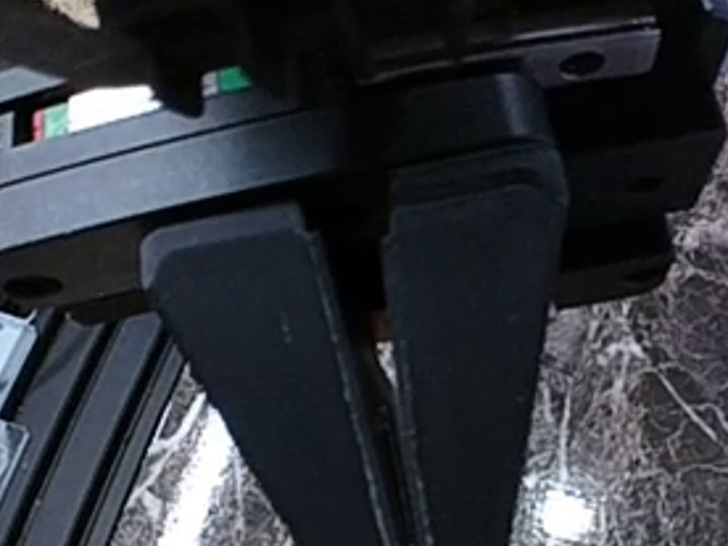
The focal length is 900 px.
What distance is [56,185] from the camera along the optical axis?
0.336ft

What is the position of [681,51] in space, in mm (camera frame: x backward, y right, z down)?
(-110, 41, -30)

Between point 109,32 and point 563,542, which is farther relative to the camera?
point 563,542

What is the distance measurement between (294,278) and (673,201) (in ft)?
0.22

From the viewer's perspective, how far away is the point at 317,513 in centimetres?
9.7

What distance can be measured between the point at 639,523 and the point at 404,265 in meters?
0.33

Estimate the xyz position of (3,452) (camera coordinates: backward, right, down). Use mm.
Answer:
(-400, -172, 81)

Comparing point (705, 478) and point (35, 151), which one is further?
point (705, 478)

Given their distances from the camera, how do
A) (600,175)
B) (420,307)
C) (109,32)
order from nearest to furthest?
(109,32) < (420,307) < (600,175)

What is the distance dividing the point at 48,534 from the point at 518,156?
1.155ft

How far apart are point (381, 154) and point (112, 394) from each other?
0.35m

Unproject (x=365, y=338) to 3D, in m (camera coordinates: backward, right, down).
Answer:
(-0.108, 0.000, 0.008)

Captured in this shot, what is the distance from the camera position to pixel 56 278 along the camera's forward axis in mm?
111

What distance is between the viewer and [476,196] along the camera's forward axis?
0.10m

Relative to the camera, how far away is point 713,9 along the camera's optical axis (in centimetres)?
10.3

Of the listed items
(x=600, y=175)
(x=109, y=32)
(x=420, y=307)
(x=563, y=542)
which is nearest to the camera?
(x=109, y=32)

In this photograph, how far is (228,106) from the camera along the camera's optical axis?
102 millimetres

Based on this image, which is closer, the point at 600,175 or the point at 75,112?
the point at 75,112

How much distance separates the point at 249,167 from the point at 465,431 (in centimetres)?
3.7

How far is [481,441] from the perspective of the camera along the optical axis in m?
0.10

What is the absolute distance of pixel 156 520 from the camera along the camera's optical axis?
38.7cm

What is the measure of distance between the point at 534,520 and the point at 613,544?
38 mm

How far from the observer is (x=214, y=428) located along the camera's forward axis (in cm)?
41.1
